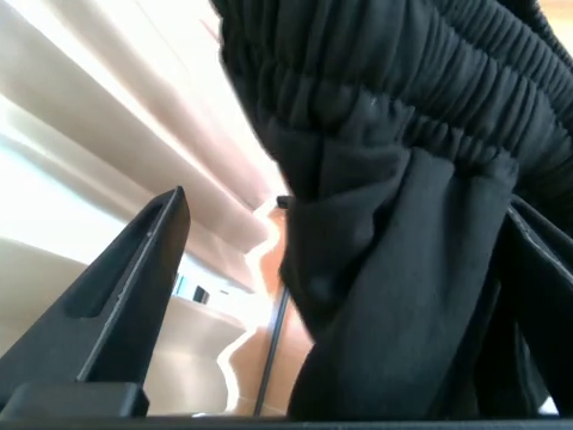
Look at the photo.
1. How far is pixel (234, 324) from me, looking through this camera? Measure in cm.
Roughly 123.8cm
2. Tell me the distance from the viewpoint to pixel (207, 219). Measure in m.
Roughly 1.094m
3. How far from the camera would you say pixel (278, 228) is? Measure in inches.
Roughly 54.5in
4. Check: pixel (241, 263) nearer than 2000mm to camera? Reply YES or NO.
YES
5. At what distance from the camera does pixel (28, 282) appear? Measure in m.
Roughly 0.621m
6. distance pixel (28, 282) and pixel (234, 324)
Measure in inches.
Roughly 27.7in
